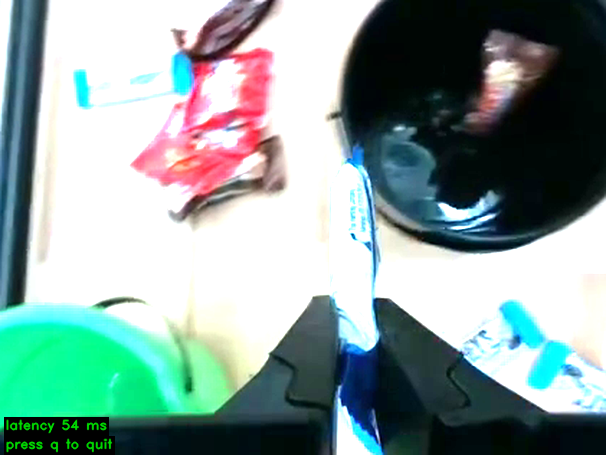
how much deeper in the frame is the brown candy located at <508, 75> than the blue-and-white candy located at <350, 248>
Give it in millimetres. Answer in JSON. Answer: {"value_mm": 164}
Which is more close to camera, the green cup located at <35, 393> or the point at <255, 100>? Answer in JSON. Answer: {"value": "green cup located at <35, 393>"}
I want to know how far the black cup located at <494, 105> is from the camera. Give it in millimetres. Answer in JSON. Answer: {"value_mm": 286}
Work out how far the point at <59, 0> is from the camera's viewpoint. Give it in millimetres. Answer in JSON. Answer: {"value_mm": 393}
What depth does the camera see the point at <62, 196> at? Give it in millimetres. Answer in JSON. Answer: {"value_mm": 374}
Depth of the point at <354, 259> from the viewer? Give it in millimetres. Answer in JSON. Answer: {"value_mm": 105}
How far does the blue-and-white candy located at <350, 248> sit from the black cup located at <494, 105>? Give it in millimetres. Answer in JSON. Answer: {"value_mm": 223}
